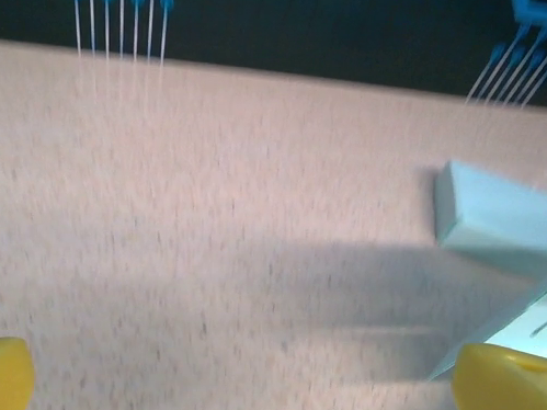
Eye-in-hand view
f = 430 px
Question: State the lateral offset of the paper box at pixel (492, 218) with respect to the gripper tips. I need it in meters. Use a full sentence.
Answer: Taken left-right from the claw, the paper box at pixel (492, 218) is located 0.255 meters to the right.

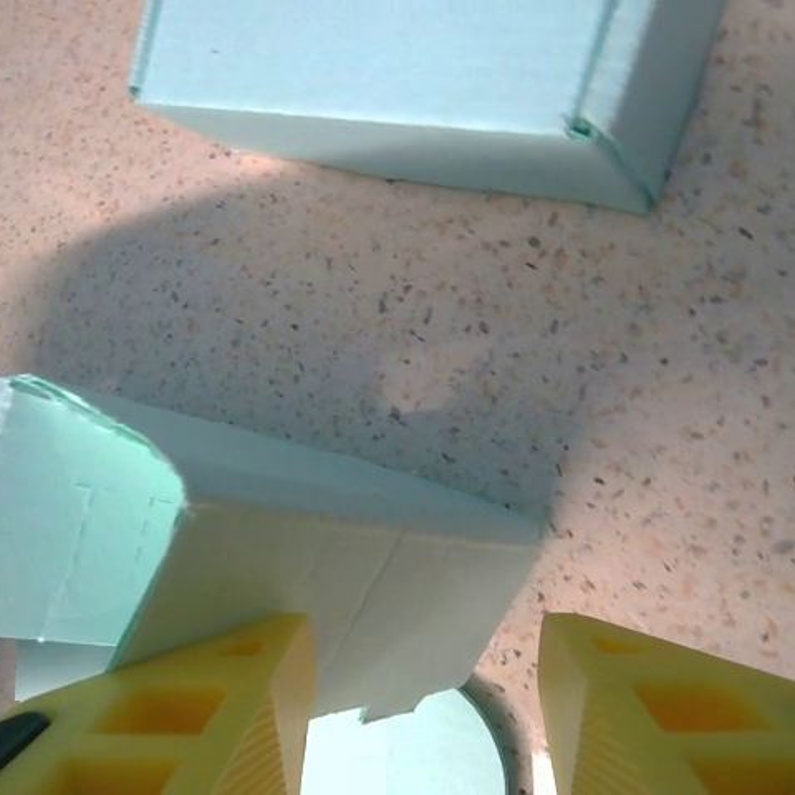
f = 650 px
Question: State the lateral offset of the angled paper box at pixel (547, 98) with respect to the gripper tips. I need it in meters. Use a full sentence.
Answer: Taken left-right from the claw, the angled paper box at pixel (547, 98) is located 0.022 meters to the right.

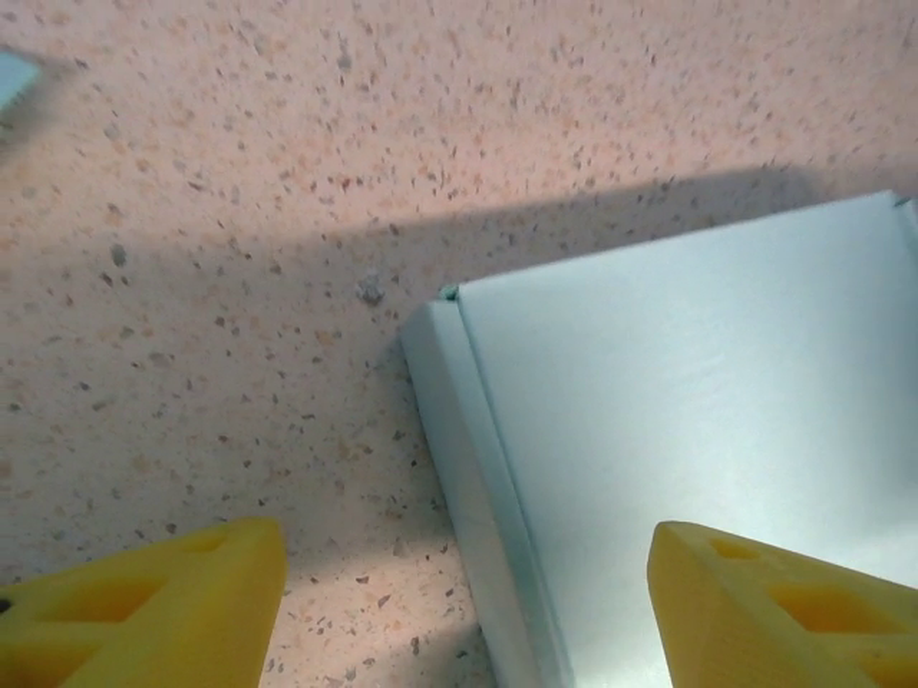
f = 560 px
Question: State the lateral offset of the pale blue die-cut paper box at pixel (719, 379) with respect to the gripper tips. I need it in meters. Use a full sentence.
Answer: Taken left-right from the claw, the pale blue die-cut paper box at pixel (719, 379) is located 0.061 meters to the right.

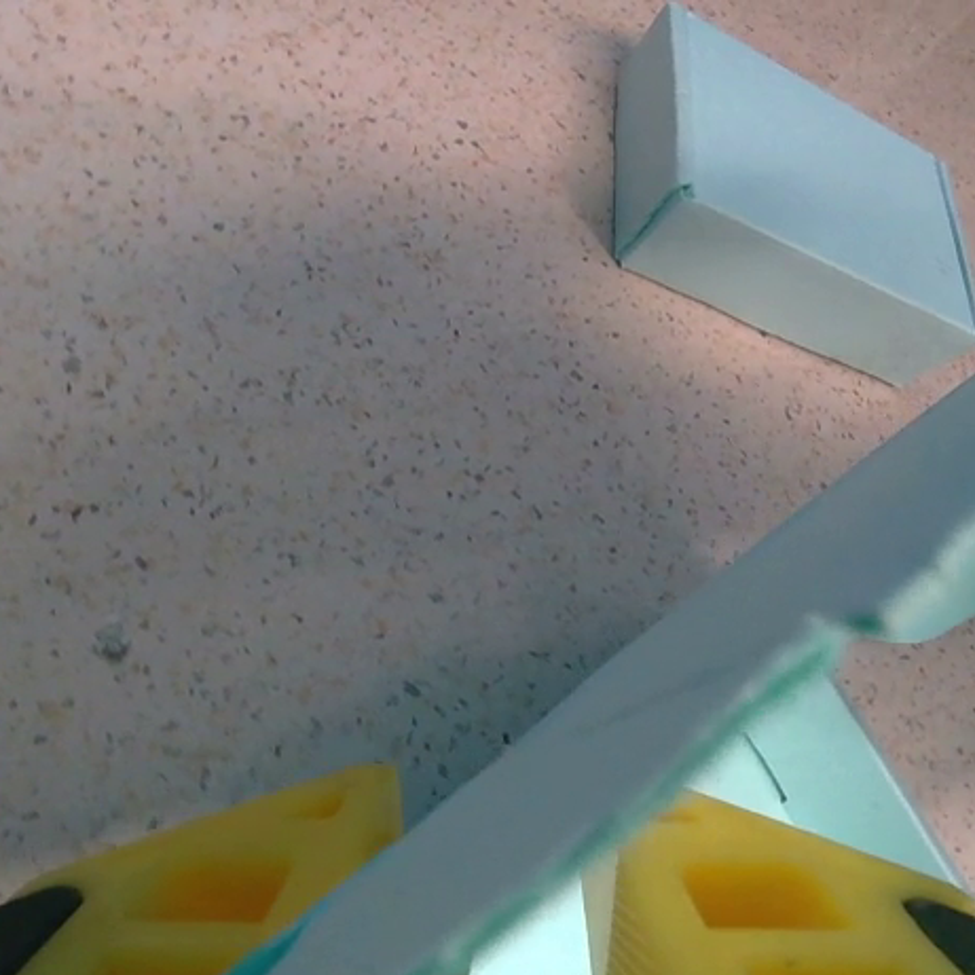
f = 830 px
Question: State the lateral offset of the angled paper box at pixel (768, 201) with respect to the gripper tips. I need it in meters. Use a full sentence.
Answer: Taken left-right from the claw, the angled paper box at pixel (768, 201) is located 0.098 meters to the right.

